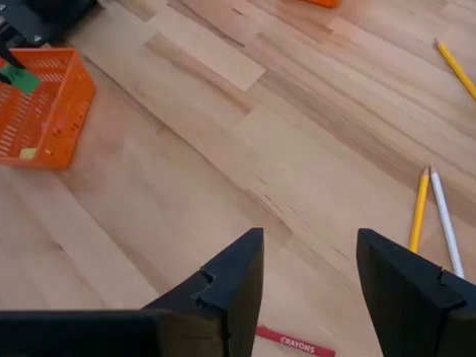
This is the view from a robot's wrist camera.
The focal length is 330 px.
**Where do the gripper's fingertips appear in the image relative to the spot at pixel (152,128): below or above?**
below

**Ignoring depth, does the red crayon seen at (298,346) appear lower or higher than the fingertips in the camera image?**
lower

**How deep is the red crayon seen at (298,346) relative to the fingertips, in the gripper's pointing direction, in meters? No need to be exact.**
roughly 0.13 meters

